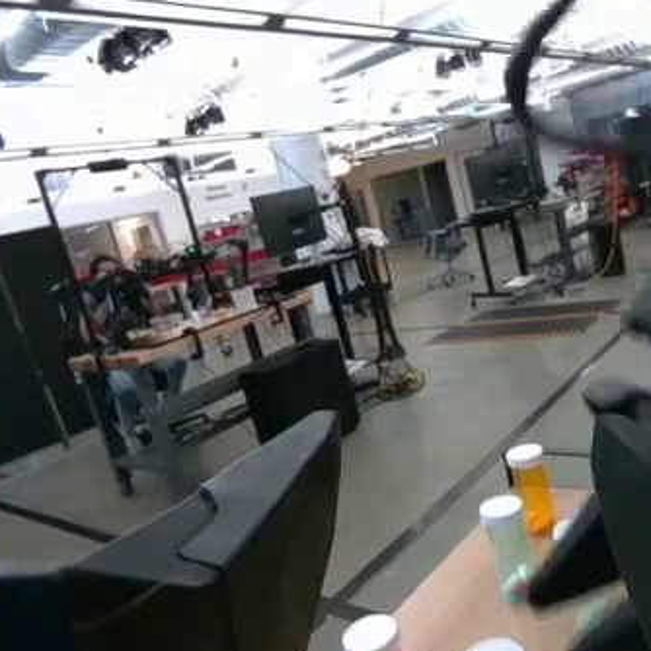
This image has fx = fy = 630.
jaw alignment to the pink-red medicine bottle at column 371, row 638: Left by 3 centimeters, down by 17 centimeters.
